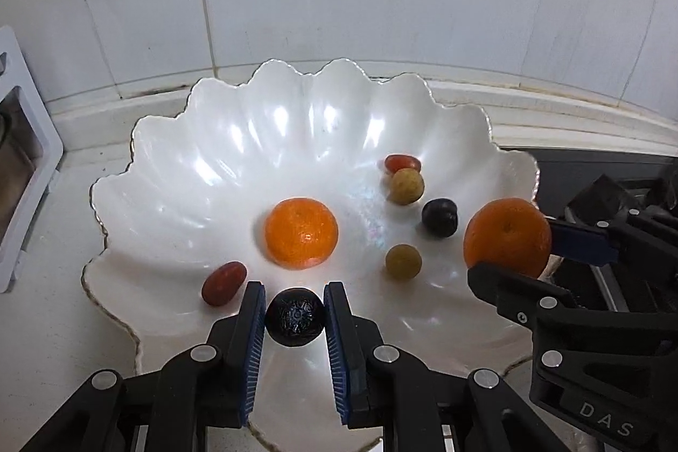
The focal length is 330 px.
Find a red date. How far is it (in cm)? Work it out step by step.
Location: (224, 282)
Endpoints: (205, 302), (243, 264)
Apparent span = √((243 - 205)² + (302 - 264)²) = 54 px
Actual span ≈ 3.2 cm
Distance = focal length · actual span / apparent span = 330 · 3.2 / 54 = 19.6 cm
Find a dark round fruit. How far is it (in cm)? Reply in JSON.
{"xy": [296, 311], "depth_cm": 11.5}
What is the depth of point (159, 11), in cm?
23.4
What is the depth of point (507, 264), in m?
0.124
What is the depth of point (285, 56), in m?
0.284
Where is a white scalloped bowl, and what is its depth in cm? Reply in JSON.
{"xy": [200, 185], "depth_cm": 23.3}
